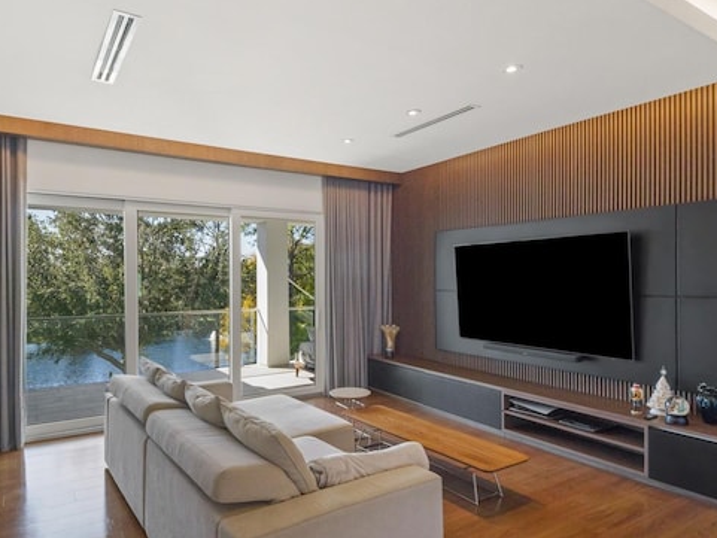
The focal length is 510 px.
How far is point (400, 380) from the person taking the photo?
5655 millimetres

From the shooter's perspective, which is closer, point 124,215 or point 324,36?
point 324,36

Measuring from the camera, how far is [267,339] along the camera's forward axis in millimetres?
5651

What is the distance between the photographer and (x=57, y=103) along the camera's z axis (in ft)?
11.6

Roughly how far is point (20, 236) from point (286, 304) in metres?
2.70

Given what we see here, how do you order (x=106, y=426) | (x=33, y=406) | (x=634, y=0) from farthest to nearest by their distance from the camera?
1. (x=33, y=406)
2. (x=106, y=426)
3. (x=634, y=0)

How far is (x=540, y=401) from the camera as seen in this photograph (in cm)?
420

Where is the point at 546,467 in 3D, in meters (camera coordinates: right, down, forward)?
(1.35, 1.43, 3.77)

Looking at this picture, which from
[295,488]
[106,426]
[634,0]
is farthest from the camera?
[106,426]

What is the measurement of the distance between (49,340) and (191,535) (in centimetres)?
312

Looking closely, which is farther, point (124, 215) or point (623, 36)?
point (124, 215)

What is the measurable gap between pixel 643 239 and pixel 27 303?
4922 millimetres

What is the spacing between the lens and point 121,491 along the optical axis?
3.12 meters

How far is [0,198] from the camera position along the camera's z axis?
3967 mm

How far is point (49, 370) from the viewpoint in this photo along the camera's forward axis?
169 inches

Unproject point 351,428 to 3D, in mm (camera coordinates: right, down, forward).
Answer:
(-54, 1056, 3377)

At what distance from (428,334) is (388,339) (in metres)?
0.49

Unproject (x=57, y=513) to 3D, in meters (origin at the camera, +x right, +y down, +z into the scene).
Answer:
(-1.77, 1.43, 2.88)

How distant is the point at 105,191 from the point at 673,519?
15.8 feet

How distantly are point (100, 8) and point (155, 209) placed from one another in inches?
107

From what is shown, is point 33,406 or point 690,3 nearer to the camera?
point 690,3

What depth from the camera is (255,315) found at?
5528mm

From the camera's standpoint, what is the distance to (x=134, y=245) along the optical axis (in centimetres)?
465
